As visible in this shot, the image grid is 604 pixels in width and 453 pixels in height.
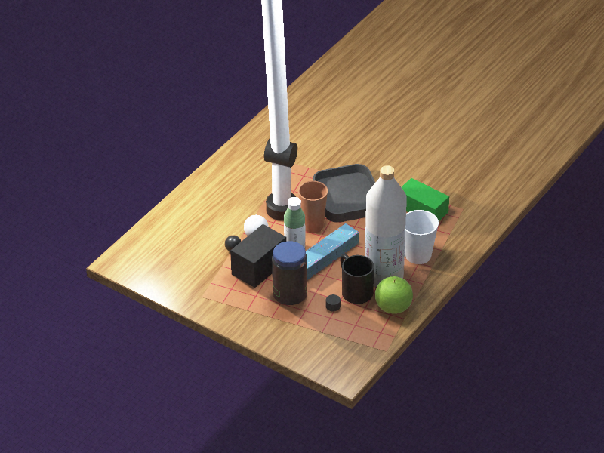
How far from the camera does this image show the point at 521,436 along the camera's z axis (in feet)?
16.900

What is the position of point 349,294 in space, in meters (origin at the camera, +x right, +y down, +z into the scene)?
(0.106, 0.149, 4.322)

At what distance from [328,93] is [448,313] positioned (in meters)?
0.904

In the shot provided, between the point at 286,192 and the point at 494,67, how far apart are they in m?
0.771

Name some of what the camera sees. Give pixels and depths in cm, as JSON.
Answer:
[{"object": "box", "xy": [255, 255], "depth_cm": 434.2}]

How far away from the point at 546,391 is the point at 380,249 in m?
1.160

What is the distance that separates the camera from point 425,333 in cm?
543.5

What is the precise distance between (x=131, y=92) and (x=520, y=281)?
1.462 meters

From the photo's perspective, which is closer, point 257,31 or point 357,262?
point 357,262

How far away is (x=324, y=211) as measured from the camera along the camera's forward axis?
4478 millimetres

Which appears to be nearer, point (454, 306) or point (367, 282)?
point (367, 282)

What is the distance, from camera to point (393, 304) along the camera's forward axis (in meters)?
4.264

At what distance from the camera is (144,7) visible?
21.570 ft

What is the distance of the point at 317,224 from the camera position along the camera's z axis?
14.730ft

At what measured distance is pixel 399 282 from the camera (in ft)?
14.027

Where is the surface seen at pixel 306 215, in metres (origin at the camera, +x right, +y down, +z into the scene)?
(0.009, -0.025, 4.471)

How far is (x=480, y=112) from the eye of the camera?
4.829 meters

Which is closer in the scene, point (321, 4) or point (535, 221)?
point (535, 221)
